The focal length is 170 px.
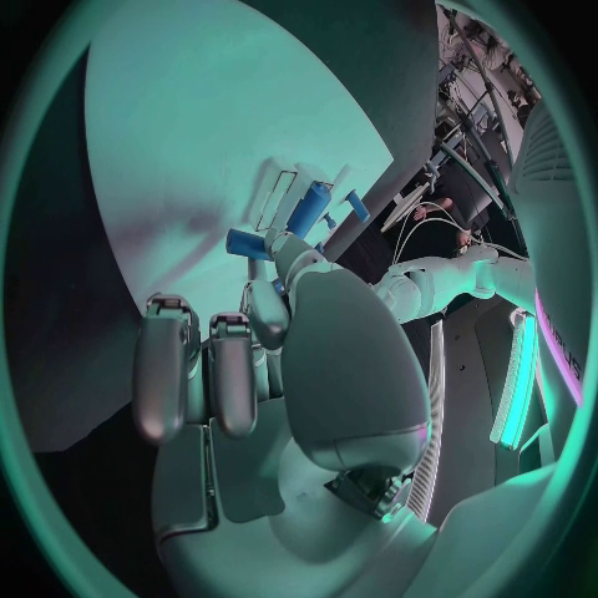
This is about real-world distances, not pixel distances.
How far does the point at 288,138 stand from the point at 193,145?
6.8cm

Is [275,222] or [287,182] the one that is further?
[275,222]

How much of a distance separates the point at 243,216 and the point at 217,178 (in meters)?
0.047

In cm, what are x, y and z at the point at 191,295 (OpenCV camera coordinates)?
(-11.6, -0.2, 16.9)

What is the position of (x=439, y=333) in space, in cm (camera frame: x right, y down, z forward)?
(257.1, 49.4, 229.9)

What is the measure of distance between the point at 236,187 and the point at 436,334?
3445mm

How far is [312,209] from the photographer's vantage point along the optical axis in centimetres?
15.0

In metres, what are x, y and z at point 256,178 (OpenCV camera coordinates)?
(-0.029, -0.074, 0.115)

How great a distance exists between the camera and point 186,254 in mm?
122

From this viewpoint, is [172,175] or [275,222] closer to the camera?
[172,175]

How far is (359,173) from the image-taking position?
0.216m

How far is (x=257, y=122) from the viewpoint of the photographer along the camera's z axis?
7.8 centimetres

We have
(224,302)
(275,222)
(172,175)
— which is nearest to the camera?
(172,175)

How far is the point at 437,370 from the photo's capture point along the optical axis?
188.7 cm

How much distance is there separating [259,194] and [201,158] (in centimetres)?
5.9

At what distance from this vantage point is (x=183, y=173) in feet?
0.239

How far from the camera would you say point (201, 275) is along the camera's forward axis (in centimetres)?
15.9

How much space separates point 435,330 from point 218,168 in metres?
3.515

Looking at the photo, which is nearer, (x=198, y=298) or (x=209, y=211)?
(x=209, y=211)

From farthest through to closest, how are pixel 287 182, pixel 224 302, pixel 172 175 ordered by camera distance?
pixel 224 302 → pixel 287 182 → pixel 172 175

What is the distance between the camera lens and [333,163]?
159mm

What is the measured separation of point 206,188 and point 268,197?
0.050m

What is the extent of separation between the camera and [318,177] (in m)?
0.138
